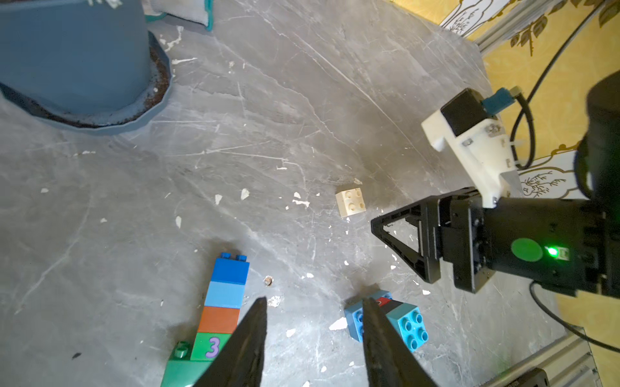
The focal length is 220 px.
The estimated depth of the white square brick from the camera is 29 centimeters.
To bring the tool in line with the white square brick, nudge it right.
